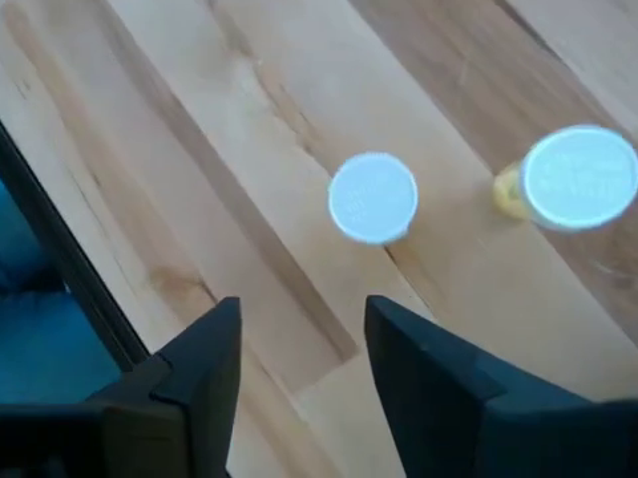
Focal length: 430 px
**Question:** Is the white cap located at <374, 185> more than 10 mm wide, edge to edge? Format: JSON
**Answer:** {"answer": true}

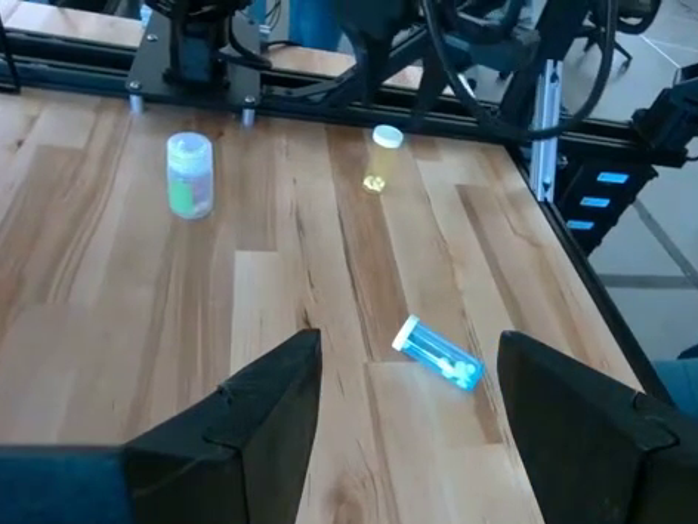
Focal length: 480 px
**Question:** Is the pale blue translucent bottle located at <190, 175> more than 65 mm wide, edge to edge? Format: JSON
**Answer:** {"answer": false}

